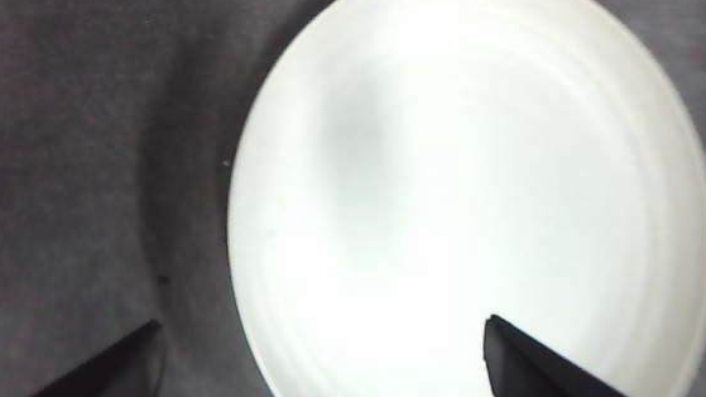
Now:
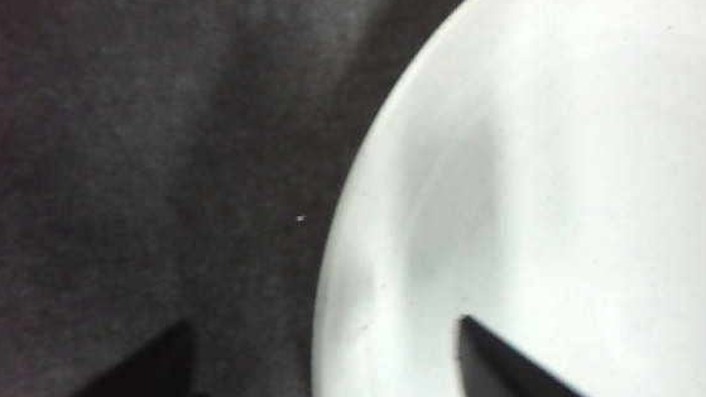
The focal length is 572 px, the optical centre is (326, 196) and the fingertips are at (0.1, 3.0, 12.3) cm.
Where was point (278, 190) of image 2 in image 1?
[211, 145]
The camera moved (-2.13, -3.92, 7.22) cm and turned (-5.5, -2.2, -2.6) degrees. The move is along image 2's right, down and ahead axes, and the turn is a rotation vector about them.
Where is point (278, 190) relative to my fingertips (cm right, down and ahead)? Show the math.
In image 1: (211, 145)
Lens distortion: small
Corrected for the turn = (211, 145) rotated by (5.5, 2.2, 2.6) degrees = (236, 85)
Shift in y = 85 − 190 = -105 px
Pixels from centre = 85 − 196 = -111 px
Depth = (focal length × move down − pixels from centre × move ahead) ÷ shift = (572 × (-3.92) − (-111) × 7.22) ÷ (-105) = (-2242.24 − (-801.42)) ÷ (-105) = -1440.82 ÷ (-105) = 13.7 cm
Right of the camera = (x − centre x) × depth ÷ focal length = (278 − 326) × 13.7 ÷ 572 = -1.1 cm
Down from the camera = (y − centre y) × depth ÷ focal length = (190 − 196) × 13.7 ÷ 572 = -0.1 cm
From the fingertips = (right, down, depth) − fingertips = (-1.1, -0.1, 13.7) − (0.1, 3.0, 12.3) = (-1.2, -3.1, 1.4) cm
Between the fingers? no
